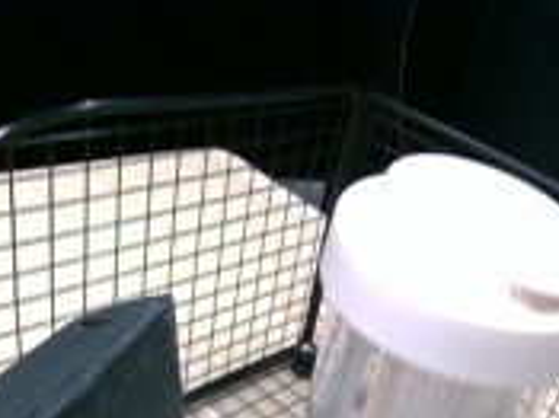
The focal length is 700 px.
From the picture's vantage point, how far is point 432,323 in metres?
0.164

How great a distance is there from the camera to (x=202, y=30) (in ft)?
4.454

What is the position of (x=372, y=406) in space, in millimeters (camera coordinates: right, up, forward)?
(26, -56, 192)

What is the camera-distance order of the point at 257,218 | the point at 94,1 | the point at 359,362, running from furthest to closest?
the point at 94,1 → the point at 257,218 → the point at 359,362

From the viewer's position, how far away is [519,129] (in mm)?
1528

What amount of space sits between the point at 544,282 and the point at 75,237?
1.258 ft

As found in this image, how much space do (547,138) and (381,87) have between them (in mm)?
387

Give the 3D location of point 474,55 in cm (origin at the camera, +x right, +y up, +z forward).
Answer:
(42.8, 33.9, 150.8)

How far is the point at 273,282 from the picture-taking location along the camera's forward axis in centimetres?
47.8

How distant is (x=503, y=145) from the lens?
5.149ft

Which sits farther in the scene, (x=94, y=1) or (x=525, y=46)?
(x=525, y=46)

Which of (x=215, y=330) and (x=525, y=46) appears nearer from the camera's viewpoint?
(x=215, y=330)

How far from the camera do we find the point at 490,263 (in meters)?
0.168

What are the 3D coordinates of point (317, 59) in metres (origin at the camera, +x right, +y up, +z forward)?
(0.089, 0.321, 1.541)

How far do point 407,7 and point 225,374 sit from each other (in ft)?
4.090

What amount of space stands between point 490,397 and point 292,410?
0.675ft

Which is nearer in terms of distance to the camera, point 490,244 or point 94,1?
point 490,244

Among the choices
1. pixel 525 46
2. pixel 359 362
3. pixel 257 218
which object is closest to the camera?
pixel 359 362

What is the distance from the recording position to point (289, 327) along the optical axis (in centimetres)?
44.1

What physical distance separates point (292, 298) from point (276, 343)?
47 mm

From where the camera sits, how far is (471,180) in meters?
0.208

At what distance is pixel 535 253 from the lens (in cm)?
17.3

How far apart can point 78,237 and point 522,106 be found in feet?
4.092
